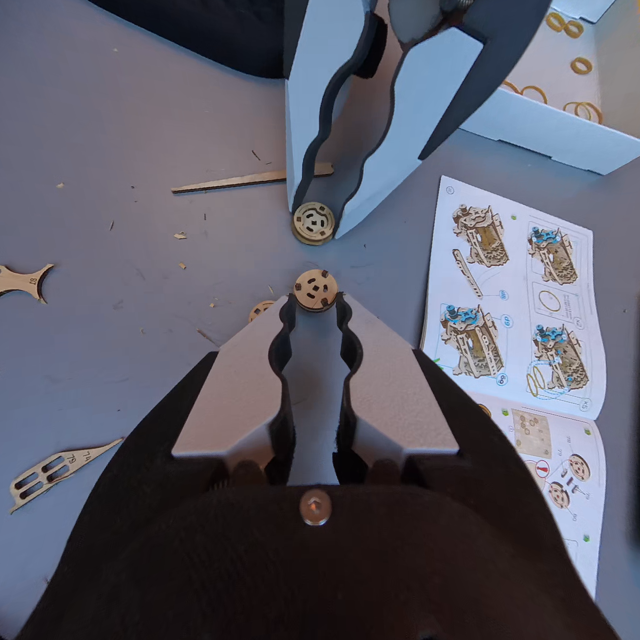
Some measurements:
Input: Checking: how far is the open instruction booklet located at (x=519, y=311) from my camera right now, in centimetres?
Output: 19.3 cm
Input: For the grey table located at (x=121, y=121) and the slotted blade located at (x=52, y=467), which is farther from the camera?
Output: the grey table
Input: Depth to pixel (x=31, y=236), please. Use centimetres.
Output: 14.4 cm
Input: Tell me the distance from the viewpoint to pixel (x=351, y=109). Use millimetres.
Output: 200 mm
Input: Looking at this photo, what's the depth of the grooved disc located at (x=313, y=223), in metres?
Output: 0.174 m
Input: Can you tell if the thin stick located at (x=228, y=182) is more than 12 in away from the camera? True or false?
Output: false
